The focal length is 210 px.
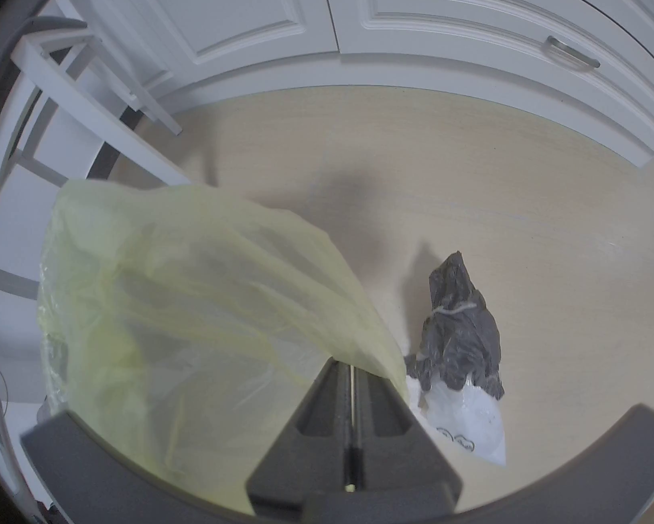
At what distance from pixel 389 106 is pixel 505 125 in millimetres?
226

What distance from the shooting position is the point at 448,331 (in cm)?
13.6

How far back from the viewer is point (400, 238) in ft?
0.879

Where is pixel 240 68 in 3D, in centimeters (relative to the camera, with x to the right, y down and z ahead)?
(-21.2, -43.2, 34.1)

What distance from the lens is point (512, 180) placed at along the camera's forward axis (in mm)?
235

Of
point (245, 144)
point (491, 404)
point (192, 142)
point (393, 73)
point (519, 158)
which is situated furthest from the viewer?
point (192, 142)

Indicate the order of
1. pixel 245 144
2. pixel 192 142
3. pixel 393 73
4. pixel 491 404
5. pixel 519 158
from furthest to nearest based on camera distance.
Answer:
pixel 192 142 > pixel 245 144 > pixel 393 73 > pixel 519 158 > pixel 491 404

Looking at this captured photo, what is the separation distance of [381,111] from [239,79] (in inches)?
14.27

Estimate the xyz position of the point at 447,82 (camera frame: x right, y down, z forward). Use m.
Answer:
(0.218, -0.333, 0.266)

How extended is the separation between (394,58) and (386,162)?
20.9 cm

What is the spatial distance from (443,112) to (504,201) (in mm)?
199

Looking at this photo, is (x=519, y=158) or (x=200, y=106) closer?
(x=519, y=158)

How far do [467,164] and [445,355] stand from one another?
0.945 ft

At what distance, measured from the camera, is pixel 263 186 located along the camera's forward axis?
1.127 ft

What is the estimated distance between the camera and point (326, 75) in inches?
13.18

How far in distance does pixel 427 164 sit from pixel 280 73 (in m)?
0.380

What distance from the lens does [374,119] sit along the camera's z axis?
12.48 inches

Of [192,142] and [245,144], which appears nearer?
[245,144]

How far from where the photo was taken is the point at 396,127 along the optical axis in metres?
0.303

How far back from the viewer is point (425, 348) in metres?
0.159

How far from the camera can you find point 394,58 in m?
0.256

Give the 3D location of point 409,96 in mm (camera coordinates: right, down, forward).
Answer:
(154, -318, 309)

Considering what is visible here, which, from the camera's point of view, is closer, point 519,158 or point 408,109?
point 519,158
